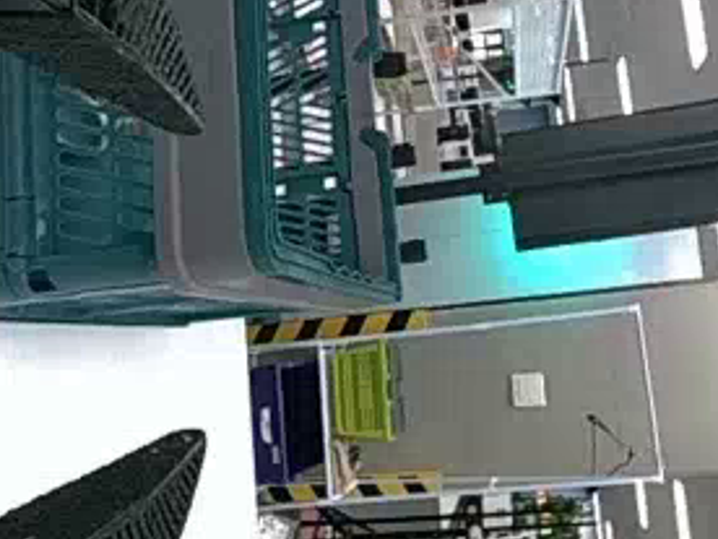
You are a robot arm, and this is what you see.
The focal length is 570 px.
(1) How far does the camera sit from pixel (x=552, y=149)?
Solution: The depth is 1.48 m.
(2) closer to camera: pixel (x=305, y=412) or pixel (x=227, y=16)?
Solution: pixel (x=227, y=16)
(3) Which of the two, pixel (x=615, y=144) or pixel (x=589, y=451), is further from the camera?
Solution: Looks like pixel (x=589, y=451).
